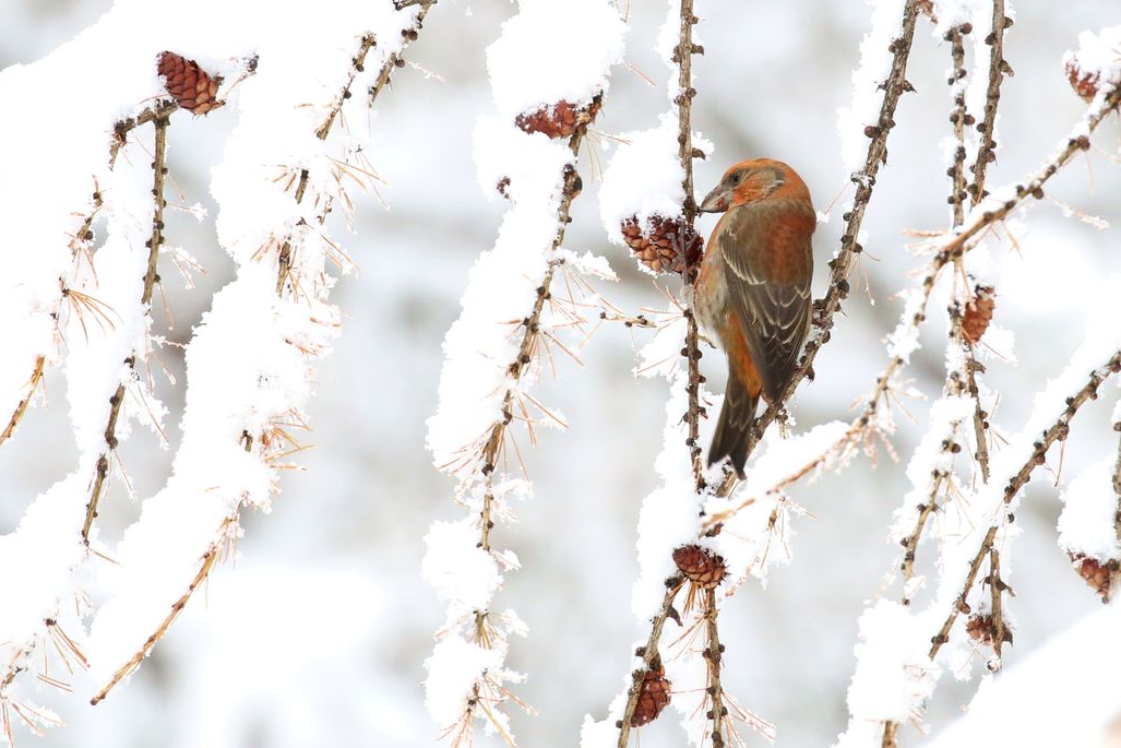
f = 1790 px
The brown pine cone @ (663, 244): how wide? Tell me briefly. Answer: Looks like 2.7cm.
Give me a length estimate for the hanging twig @ (132, 359). Answer in a sentence. Answer: I'd guess 18.5cm.
Need to know how long the thin twig @ (850, 224) is before moving on. Answer in a sentence. Answer: I'd put the thin twig @ (850, 224) at 26.0cm.
How wide does the thin twig @ (850, 224) measure? Tell me briefly. Answer: About 0.6cm across.
Please estimate the real-world length of the brown pine cone @ (663, 244), taking its longest visible dimension. Tell me briefly. Answer: Roughly 4.1cm.
How far away from the viewer does the hanging twig @ (132, 359) sit? Answer in a sentence. Answer: I'd say 76.7cm.
The thin twig @ (850, 224) — depth? Tell me briefly. Answer: 88.7cm from the camera.
